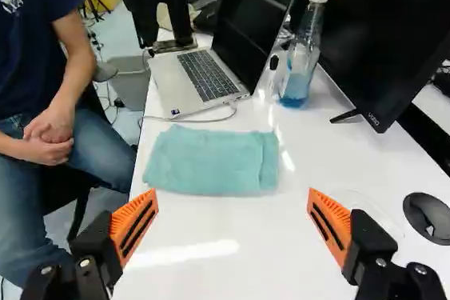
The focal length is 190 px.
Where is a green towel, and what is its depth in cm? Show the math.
Pixel: (212, 162)
Opposite edges: (148, 157), (279, 165)
Apparent size = sqrt((279 - 148)**2 + (165 - 157)**2) = 131 px
Real size ~ 24.3 cm
Distance = focal length * real size / apparent size = 190 * 24.3 / 131 = 35.2 cm
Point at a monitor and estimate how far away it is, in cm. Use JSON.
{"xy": [397, 22], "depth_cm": 30.1}
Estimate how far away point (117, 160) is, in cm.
60.4
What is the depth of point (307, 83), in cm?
42.8
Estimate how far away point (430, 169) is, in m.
0.362
